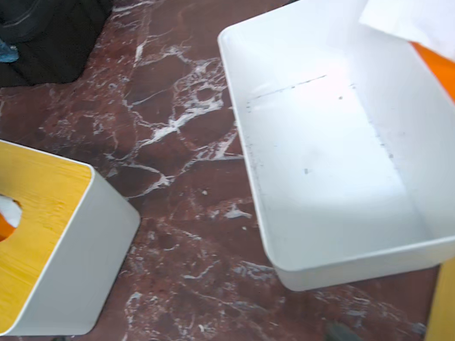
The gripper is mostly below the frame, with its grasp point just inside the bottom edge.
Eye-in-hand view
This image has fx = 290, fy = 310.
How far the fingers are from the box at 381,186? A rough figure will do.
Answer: about 23 cm
